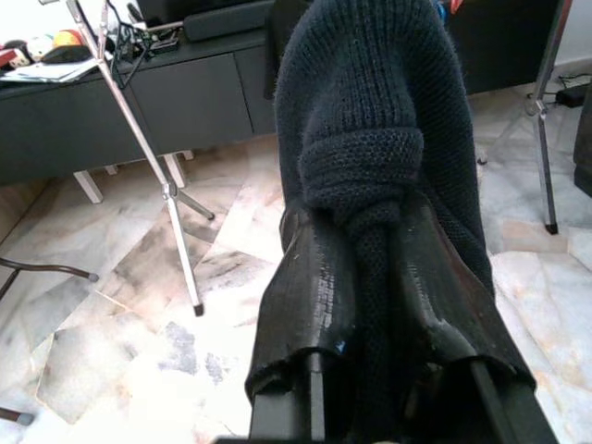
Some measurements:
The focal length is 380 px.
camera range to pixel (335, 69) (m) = 0.078
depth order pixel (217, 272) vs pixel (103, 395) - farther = pixel (217, 272)
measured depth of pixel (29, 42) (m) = 1.417
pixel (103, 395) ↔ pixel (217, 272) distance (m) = 0.445
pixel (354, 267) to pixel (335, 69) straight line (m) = 0.042
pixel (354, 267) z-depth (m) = 0.066
